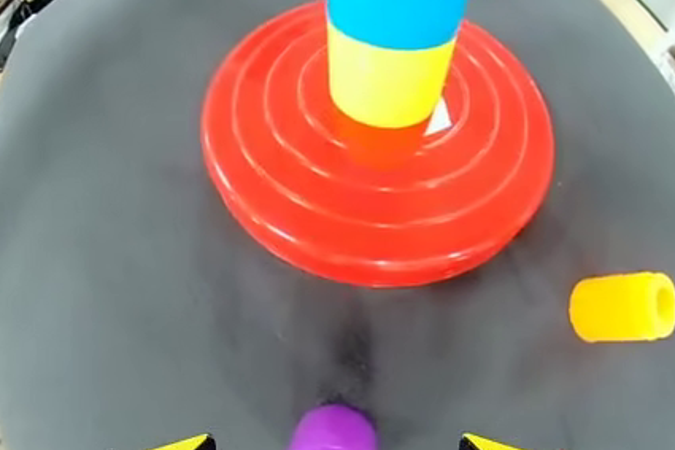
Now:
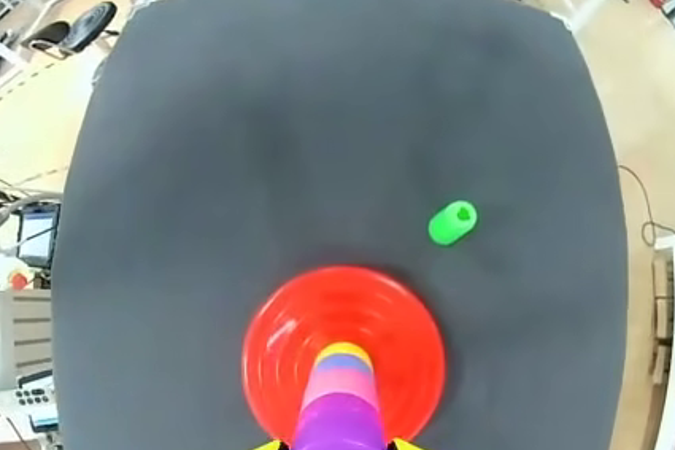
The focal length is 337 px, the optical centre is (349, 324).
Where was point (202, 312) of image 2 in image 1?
[130, 158]
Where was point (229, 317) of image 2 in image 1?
[169, 138]
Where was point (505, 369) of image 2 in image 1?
[575, 80]
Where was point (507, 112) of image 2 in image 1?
out of view
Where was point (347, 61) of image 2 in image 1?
out of view
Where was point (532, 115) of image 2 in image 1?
out of view
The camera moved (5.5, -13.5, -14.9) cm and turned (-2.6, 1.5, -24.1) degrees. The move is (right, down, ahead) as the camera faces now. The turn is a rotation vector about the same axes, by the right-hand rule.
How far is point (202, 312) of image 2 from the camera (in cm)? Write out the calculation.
Match in image 1: (130, 158)
Lens distortion: too large to triangulate
Estimated depth ≈ 28.7 cm
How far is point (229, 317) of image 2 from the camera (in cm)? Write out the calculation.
Match in image 1: (169, 138)
Lens distortion: too large to triangulate
Estimated depth ≈ 28.7 cm
